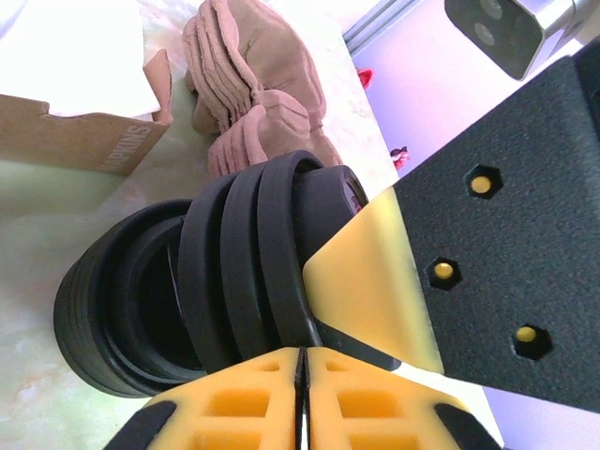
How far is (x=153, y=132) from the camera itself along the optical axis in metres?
0.200

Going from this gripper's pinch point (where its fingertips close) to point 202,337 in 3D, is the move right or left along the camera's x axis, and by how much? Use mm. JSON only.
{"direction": "left", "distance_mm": 32}

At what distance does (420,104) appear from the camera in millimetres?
631

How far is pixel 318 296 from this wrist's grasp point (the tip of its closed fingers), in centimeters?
1.2

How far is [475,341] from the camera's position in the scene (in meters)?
0.066

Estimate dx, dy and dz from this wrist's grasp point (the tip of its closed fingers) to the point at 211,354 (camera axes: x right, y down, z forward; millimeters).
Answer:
(-29, 11, 20)

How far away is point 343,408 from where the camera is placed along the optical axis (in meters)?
0.070

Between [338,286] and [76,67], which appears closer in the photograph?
[338,286]

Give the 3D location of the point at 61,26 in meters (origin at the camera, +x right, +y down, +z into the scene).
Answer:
(-0.134, -0.111, 0.205)

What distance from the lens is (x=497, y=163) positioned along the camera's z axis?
2.49 inches

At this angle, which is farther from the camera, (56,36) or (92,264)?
(56,36)

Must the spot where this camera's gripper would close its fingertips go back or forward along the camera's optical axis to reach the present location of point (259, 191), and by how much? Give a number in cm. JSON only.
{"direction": "forward", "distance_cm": 2.7}

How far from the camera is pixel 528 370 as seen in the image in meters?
0.062

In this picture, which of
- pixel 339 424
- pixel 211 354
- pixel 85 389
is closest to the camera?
pixel 339 424

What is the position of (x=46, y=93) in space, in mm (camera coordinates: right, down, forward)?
(-128, -66, 184)

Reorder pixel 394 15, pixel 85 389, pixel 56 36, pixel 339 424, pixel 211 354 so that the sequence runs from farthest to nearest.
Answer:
pixel 394 15
pixel 56 36
pixel 85 389
pixel 211 354
pixel 339 424

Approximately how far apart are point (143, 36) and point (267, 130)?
14.9 cm

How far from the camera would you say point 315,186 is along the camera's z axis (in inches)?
4.84

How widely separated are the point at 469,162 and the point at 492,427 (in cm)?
53.4

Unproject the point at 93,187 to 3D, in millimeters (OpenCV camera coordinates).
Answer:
(-122, -22, 216)

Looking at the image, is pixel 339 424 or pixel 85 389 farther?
pixel 85 389

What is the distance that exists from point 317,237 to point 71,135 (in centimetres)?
14.3

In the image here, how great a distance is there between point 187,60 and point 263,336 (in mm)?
224

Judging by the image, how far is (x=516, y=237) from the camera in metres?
0.062

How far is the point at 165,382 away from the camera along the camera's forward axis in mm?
149

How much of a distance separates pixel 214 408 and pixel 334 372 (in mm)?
24
